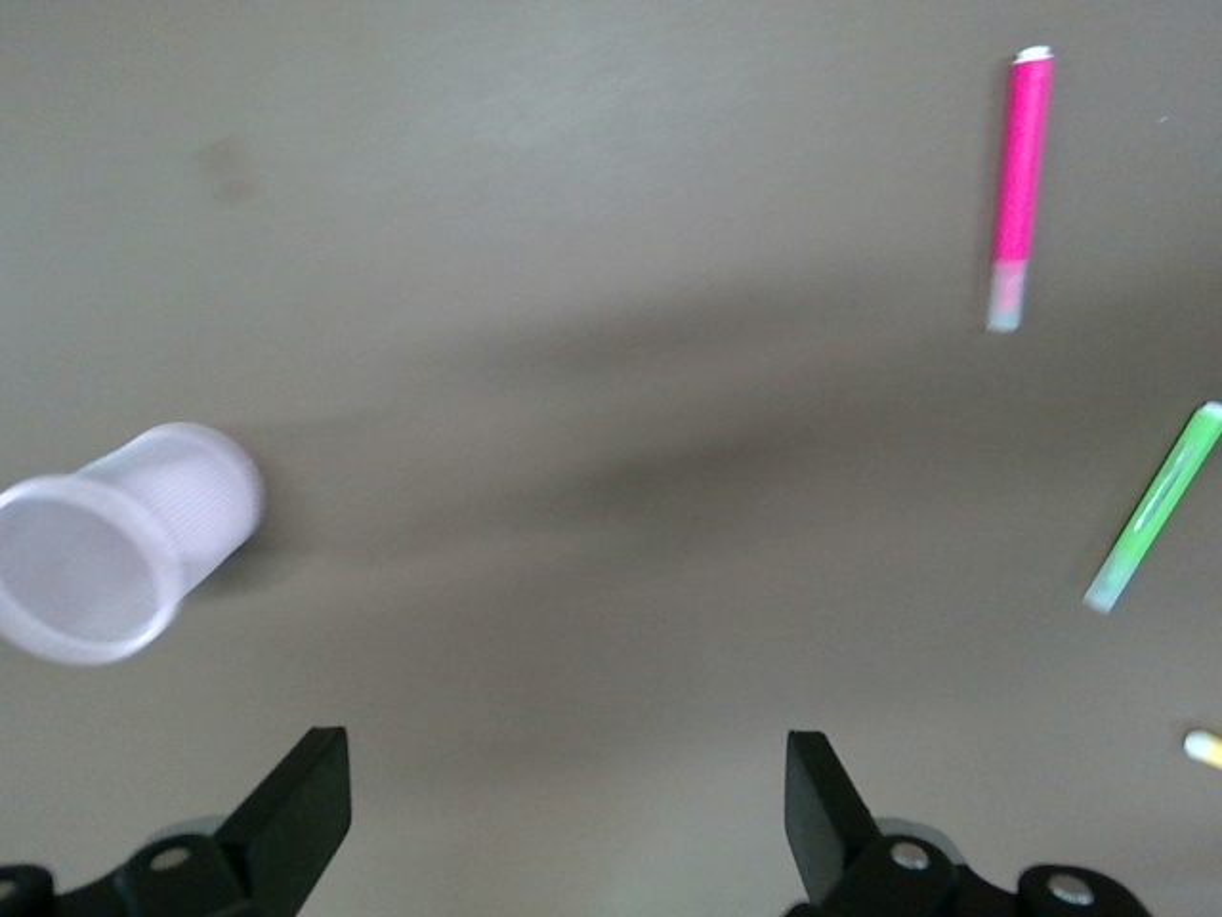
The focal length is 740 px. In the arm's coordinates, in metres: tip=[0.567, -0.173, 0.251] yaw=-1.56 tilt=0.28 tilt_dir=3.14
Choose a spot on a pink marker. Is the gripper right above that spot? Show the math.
Pink marker: at (1033, 65)
Spot straight below the gripper: (598, 412)
Offset right in the image ~ 0.204 m
Offset up in the image ~ 0.164 m
Image right, in the arm's axes = (cos(yaw), sin(yaw)) = (cos(-1.56), sin(-1.56)) = (0.011, -1.000)
Image up, in the arm's axes = (-sin(yaw), cos(yaw)) = (1.000, 0.011)
Move = offset right * image right + offset up * image up = 0.204 * (0.011, -1.000) + 0.164 * (1.000, 0.011) = (0.166, -0.202) m
Goal = tip + move = (0.567, -0.173) + (0.166, -0.202) = (0.733, -0.375) m
Length of the move = sqrt(0.166**2 + (-0.202)**2) = 0.261 m
Lined up (within 0.02 m)? 0.261 >= 0.02, so no
